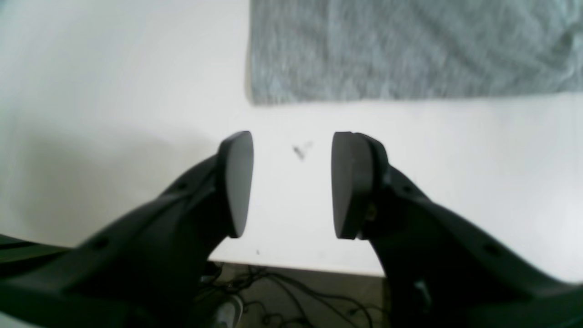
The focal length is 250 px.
Could you work out the distance between the spot at <17, 183> and the spot at <103, 117>? Use cm. Leave out the unit.
Answer:
13.6
Guess how far the spot at <243, 269> is from the lens. Use cm. Leave out the unit.
Answer:
101.7
How much farther than the spot at <428, 95> is the spot at <17, 183> from the camera? Use cm. Leave out the unit.
Answer:
8.0
